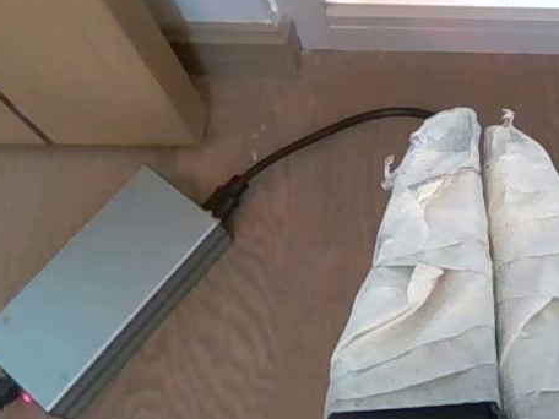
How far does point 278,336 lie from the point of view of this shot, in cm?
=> Approximately 75.9 cm.
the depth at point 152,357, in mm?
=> Approximately 779 mm.
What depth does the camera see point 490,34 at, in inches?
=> Approximately 31.6 in.
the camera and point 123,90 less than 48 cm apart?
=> No.
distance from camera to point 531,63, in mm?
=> Approximately 812 mm.
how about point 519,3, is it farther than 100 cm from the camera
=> No.
